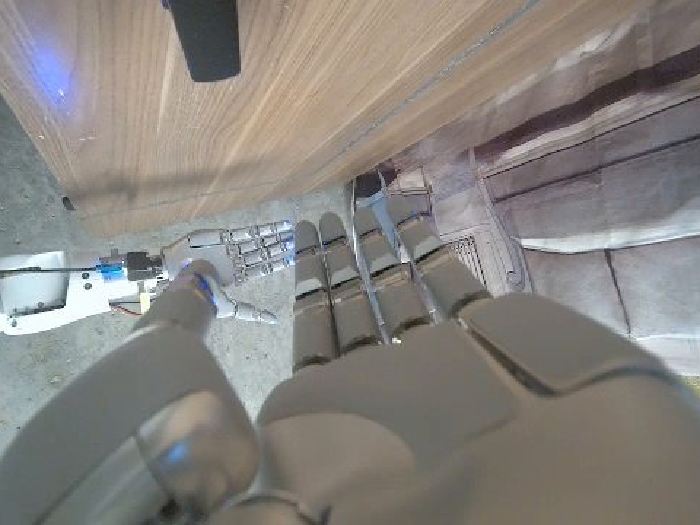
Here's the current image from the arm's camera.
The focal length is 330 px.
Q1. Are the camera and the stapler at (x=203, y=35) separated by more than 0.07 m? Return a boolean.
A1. true

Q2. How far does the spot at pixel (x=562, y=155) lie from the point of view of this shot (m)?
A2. Looks like 0.57 m.

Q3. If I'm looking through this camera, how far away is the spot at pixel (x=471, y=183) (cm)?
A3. Approximately 74 cm.

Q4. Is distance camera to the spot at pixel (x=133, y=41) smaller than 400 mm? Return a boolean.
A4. true

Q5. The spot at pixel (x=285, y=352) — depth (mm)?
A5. It's roughly 959 mm from the lens.

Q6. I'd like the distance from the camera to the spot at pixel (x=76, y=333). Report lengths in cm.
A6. Somewhere near 79 cm.

